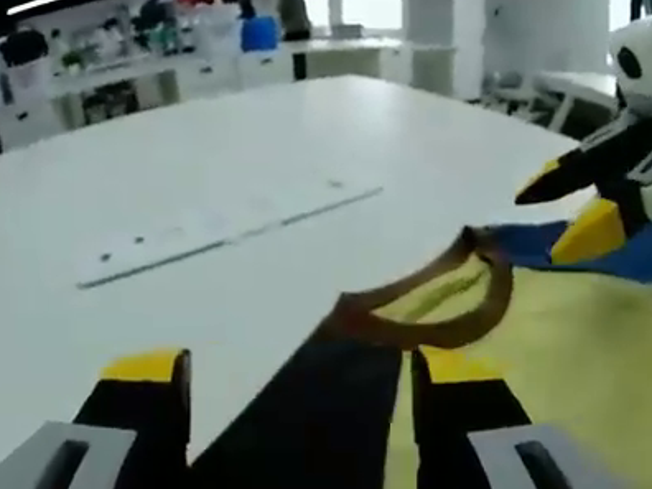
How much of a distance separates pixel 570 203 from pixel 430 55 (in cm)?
363.4

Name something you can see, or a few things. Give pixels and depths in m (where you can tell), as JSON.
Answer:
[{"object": "white round table", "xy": [5, 280], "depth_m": 0.208}, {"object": "yellow garment", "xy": [582, 377]}, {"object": "brown collar", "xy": [419, 321], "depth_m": 0.192}]

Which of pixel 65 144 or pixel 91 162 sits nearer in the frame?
pixel 91 162

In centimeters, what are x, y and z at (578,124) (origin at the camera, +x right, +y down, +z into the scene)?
(146.7, -62.7, 152.9)

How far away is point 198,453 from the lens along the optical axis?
0.132 metres

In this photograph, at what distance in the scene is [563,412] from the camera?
133 millimetres

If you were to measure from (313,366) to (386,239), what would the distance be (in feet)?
0.424

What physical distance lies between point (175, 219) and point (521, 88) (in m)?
3.190

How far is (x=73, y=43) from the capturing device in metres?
3.729

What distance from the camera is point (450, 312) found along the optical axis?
19.6 centimetres

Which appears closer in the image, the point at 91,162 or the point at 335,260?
the point at 335,260

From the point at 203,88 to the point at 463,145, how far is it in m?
1.817

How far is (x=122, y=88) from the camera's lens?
3.501m

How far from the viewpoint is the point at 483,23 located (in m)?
3.224

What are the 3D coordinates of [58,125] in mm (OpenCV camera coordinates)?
(-1482, -620, 1438)

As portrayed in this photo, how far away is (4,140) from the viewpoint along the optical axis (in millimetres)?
1216

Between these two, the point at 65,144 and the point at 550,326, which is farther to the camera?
the point at 65,144

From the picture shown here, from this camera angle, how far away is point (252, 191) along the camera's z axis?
0.338 meters
